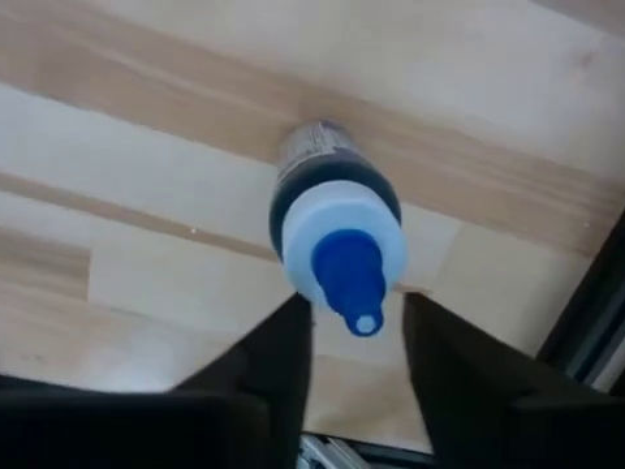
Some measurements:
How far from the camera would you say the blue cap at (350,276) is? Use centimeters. It's about 8.4cm away.
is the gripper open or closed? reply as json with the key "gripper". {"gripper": "open"}
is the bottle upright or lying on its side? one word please upright
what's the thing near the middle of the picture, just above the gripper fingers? it's a small dark bottle with a white collar and a blue nozzle tip.
